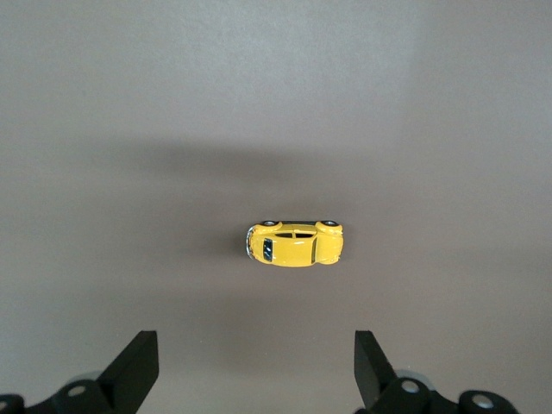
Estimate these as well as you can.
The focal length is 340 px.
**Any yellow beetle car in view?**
Yes

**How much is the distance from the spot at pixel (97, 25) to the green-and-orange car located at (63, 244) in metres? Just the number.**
Green-and-orange car not found

